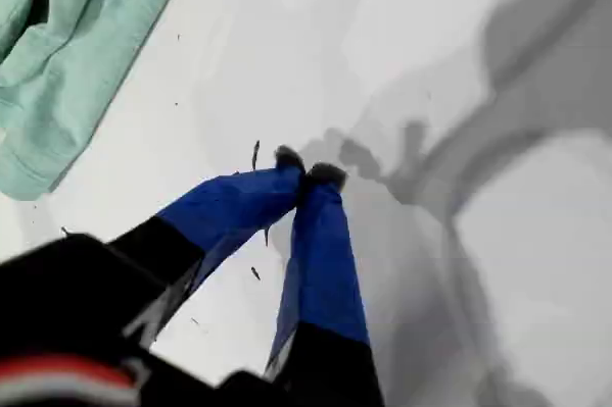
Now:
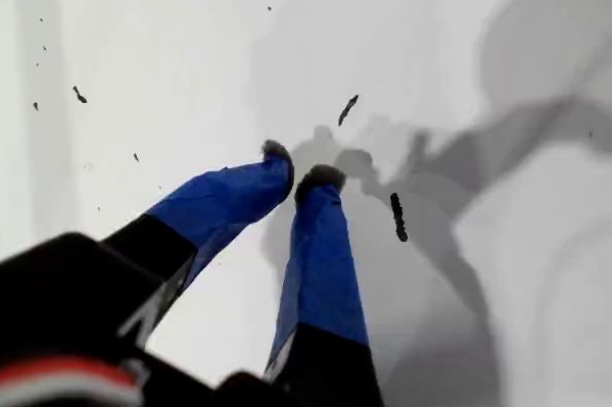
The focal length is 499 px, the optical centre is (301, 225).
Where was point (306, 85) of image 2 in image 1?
[217, 148]
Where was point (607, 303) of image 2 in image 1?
[509, 224]
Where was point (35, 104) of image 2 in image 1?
hidden
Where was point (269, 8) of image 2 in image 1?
[176, 105]
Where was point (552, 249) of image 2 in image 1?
[445, 198]
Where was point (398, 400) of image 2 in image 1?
[389, 396]
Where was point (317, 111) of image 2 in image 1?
[232, 165]
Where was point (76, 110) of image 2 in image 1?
hidden
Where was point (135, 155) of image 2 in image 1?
hidden
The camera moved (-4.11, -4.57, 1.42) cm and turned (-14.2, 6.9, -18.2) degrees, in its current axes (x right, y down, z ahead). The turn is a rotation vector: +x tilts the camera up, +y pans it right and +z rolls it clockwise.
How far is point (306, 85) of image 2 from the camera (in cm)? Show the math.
Match in image 1: (217, 148)
Lens distortion: small
Without the rotation = (217, 148) rotated by (14.2, -6.9, 18.2) degrees = (198, -24)
Parallax in y = -24 - 85 = -109 px
Pixels from centre = -24 - 225 = -249 px
Depth = (focal length * move down - pixels from centre * move ahead) / parallax = (499 * (-4.57) - (-249) * 1.42) / (-109) = (-2280.43 - (-353.58)) / (-109) = -1926.85 / (-109) = 17.7 cm
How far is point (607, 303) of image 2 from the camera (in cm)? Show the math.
Match in image 1: (509, 224)
Lens distortion: small
Without the rotation = (509, 224) rotated by (14.2, -6.9, 18.2) degrees = (454, 158)
Parallax in x = 454 - 607 = -153 px
Pixels from centre = 454 - 301 = 153 px
Depth = (focal length * move right - pixels from centre * move ahead) / parallax = (499 * (-4.11) - 153 * 1.42) / (-153) = (-2050.89 - 217.26) / (-153) = -2268.15 / (-153) = 14.8 cm
